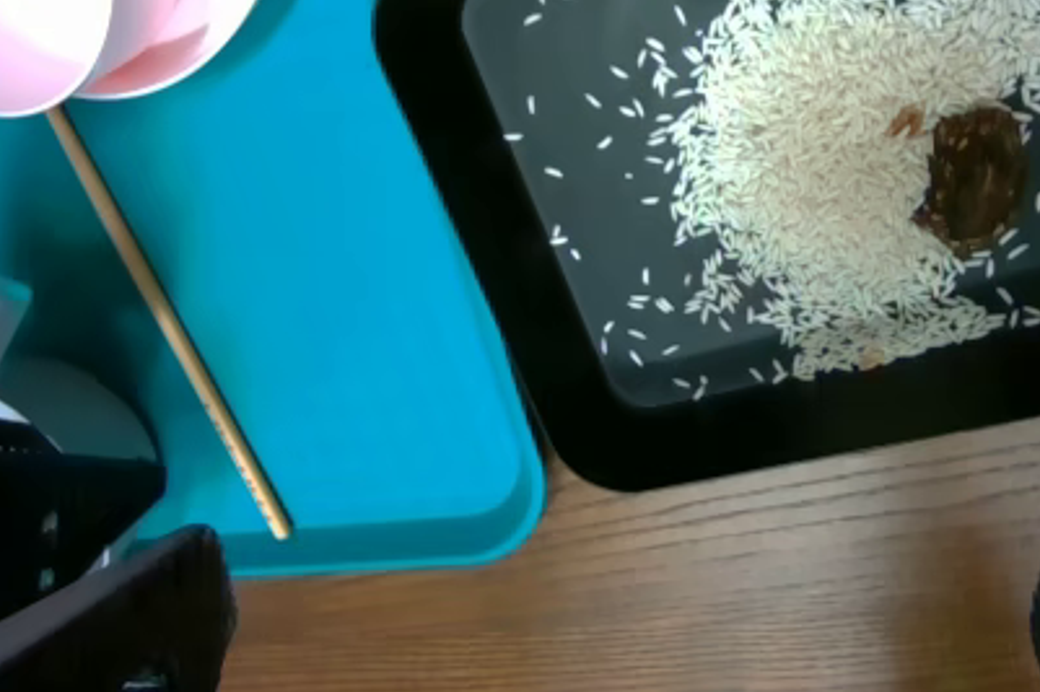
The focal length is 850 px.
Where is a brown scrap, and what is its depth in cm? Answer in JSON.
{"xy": [976, 174], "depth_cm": 24.4}
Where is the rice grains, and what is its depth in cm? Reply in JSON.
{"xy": [805, 193], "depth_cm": 27.5}
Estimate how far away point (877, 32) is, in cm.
25.4
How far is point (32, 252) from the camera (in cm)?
36.9
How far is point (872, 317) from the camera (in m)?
0.287
